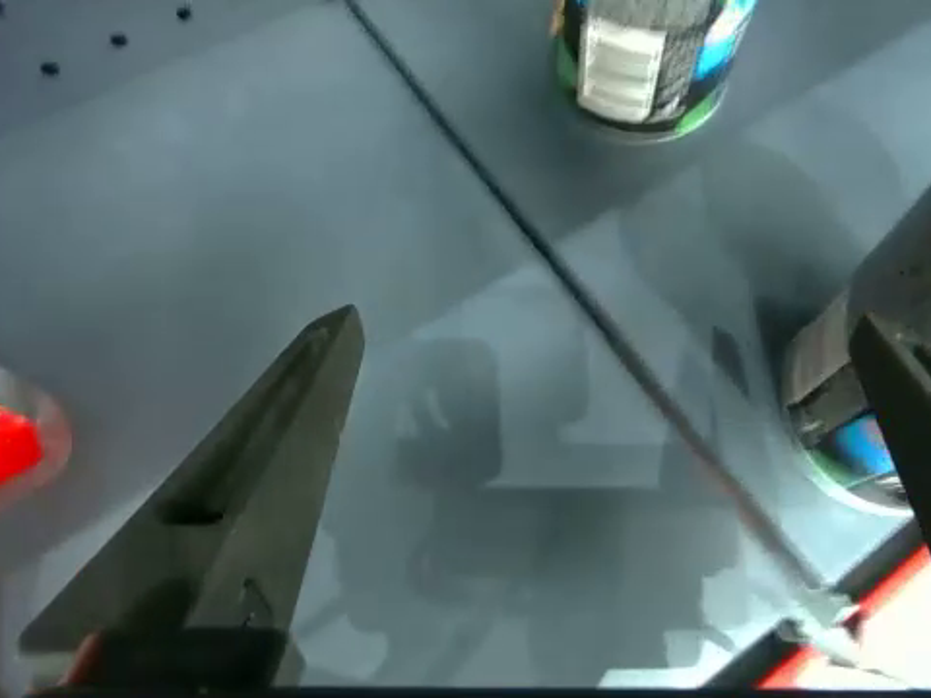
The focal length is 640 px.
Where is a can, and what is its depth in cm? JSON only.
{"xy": [644, 49], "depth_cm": 20.0}
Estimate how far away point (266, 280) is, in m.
0.212
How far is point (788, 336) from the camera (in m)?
0.210
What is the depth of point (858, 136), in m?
0.240
